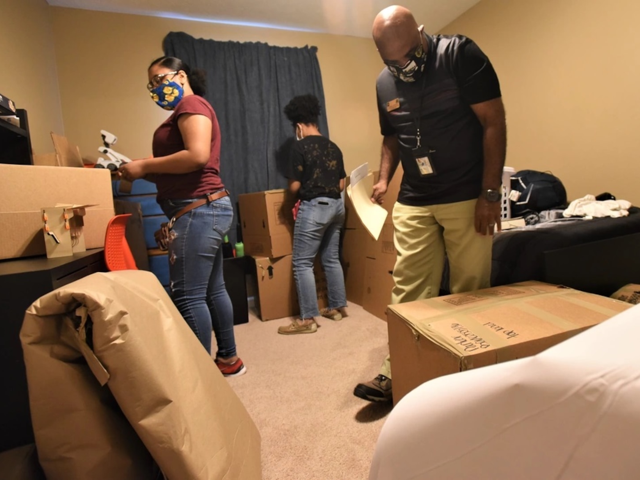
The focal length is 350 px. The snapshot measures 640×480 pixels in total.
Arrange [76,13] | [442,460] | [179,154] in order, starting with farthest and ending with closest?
[76,13] > [179,154] > [442,460]

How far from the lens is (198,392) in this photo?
2.24ft

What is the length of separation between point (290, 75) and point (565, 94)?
206cm

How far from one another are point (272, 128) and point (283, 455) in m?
2.45

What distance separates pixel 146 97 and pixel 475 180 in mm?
2562

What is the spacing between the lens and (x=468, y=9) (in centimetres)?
298

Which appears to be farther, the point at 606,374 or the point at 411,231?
the point at 411,231

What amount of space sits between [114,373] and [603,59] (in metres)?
2.93

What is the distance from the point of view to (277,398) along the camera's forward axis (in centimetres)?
144

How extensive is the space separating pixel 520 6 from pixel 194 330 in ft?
10.1

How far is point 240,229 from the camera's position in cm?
289

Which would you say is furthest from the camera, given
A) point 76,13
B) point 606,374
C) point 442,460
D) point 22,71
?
point 76,13

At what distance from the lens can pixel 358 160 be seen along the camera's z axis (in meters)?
3.42

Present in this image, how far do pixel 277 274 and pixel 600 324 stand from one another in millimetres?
2213

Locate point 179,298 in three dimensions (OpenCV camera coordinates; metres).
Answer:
(-0.54, 0.23, 1.33)

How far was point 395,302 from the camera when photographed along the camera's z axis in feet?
4.58

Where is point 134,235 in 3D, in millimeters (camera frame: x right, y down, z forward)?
(-1027, -24, 1922)

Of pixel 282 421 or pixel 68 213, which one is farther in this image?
pixel 282 421

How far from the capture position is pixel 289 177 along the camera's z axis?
2.50 m

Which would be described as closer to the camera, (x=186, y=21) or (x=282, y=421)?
(x=282, y=421)

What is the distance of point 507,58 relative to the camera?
271 centimetres

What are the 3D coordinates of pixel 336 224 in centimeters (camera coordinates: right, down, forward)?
(11, -11, 236)

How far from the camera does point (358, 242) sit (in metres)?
2.53
